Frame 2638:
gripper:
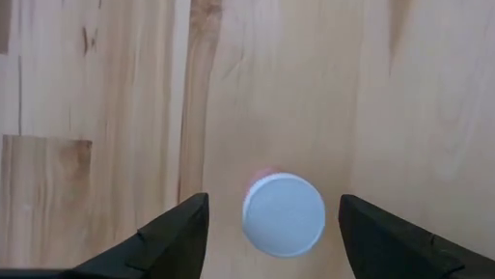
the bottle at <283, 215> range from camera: 98 mm.
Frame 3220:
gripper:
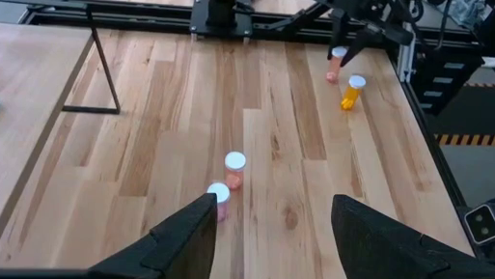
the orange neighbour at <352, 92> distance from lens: 532 mm.
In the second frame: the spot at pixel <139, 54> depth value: 608 mm.
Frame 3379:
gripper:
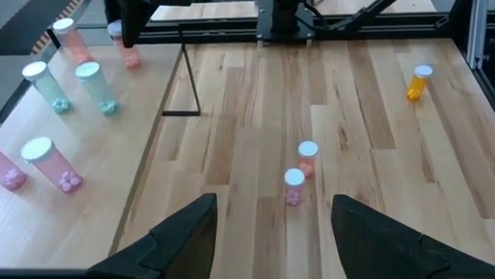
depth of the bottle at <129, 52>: 443 mm.
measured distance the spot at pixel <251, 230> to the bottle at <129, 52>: 300 mm.
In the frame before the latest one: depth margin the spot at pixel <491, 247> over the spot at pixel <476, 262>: 333 mm.
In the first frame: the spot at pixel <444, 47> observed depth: 164 mm.
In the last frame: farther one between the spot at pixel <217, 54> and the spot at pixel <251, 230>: The spot at pixel <217, 54>.
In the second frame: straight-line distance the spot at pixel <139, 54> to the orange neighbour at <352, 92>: 402 mm.
